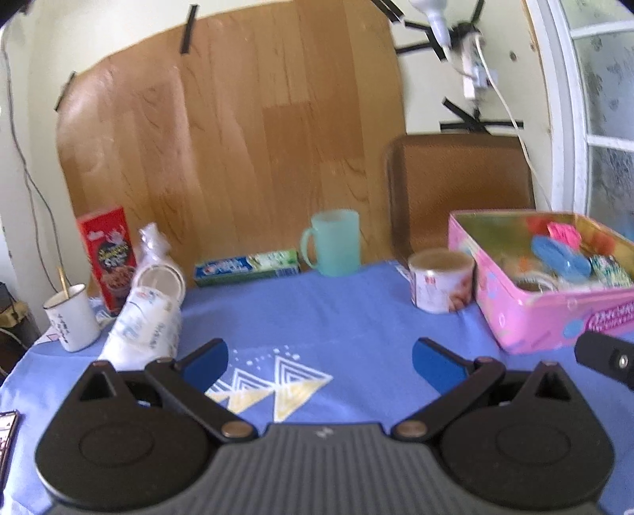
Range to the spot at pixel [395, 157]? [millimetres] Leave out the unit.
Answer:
517
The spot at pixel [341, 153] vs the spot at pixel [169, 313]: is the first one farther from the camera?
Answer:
yes
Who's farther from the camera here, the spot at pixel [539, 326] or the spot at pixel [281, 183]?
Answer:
spot at pixel [281, 183]
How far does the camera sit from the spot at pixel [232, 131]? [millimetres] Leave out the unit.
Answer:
495
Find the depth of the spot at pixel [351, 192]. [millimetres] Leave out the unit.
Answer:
561
